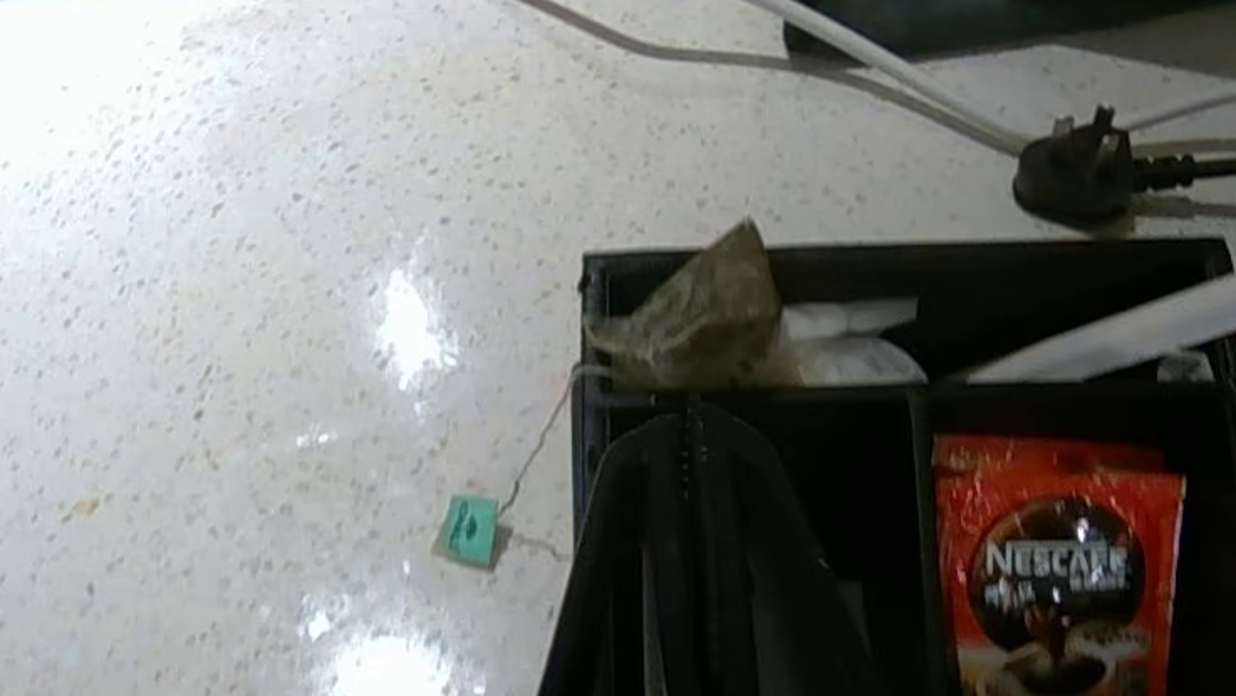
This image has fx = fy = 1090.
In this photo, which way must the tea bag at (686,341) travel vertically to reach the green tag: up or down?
down

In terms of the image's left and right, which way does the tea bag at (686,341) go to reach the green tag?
left

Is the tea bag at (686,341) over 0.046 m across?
no

